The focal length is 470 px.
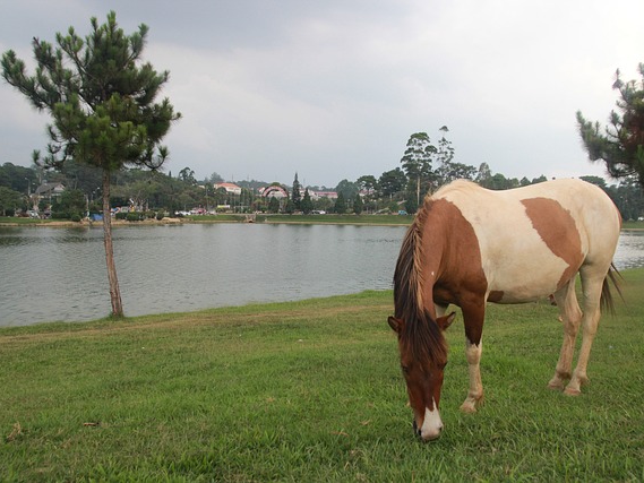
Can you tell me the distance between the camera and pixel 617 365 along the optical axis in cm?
480

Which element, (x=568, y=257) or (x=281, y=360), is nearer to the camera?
(x=568, y=257)

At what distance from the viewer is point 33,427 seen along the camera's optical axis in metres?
3.68

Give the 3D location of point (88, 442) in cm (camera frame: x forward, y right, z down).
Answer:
(323, -159, 137)

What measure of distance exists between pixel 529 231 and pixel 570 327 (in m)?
1.23

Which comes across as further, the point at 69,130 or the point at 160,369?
the point at 69,130

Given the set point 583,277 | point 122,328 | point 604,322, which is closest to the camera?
point 583,277

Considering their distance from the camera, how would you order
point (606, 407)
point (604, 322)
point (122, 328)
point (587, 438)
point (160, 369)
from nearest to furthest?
point (587, 438) → point (606, 407) → point (160, 369) → point (604, 322) → point (122, 328)

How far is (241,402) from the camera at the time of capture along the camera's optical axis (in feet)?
13.5

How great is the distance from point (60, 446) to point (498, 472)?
282 centimetres

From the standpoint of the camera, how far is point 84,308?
17.1 m

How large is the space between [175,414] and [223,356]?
3.22m

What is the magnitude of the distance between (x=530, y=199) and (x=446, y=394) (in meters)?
1.86

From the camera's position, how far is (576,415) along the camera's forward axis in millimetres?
3177

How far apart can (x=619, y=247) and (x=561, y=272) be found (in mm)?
43854

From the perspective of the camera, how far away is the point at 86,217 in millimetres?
72108

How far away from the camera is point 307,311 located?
42.9 feet

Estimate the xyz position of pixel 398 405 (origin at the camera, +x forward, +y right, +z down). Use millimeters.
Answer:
(3698, 616, 1309)

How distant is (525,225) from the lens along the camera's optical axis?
3.81 metres

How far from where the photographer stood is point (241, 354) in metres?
7.10

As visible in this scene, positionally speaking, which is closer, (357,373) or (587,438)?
(587,438)

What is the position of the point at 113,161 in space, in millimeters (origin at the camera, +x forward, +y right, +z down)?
(12273, -5389, -2082)

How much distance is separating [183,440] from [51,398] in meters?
2.71
